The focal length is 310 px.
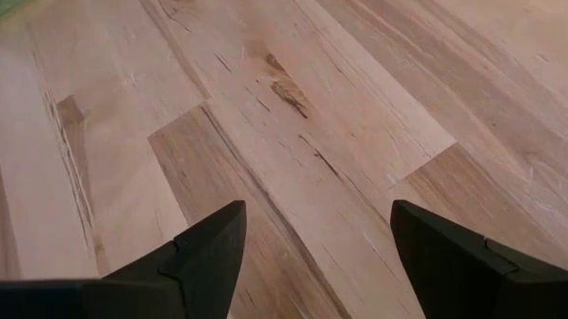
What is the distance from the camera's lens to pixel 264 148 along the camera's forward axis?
16.0 cm

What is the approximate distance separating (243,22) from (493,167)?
0.165 metres

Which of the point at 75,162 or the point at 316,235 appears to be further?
the point at 75,162

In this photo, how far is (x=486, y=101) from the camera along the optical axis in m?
0.146

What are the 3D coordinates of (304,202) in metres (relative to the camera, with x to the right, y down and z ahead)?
(0.010, 0.021, 0.146)

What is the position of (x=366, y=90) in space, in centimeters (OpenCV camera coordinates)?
(4.5, -3.7, 16.1)

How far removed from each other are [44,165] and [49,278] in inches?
2.66

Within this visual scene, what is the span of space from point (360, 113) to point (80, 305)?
0.143 meters

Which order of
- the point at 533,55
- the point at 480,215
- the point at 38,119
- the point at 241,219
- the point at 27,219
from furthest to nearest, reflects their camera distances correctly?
the point at 38,119, the point at 27,219, the point at 533,55, the point at 480,215, the point at 241,219

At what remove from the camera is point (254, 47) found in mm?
187

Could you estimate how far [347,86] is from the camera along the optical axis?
0.540 ft

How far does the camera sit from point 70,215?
6.62 inches

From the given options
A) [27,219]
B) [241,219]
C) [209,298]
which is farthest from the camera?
[27,219]

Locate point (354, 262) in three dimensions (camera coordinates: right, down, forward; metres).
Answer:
(0.031, 0.045, 0.132)

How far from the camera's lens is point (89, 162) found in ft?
0.586

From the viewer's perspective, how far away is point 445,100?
0.494ft

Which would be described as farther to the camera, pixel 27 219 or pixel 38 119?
pixel 38 119

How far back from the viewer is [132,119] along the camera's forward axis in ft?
0.605

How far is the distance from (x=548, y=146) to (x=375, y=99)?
0.081 m

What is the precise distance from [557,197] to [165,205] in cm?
18.2

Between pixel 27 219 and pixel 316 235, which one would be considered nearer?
pixel 316 235

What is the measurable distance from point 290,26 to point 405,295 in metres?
0.160

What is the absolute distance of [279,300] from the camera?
13.2 centimetres
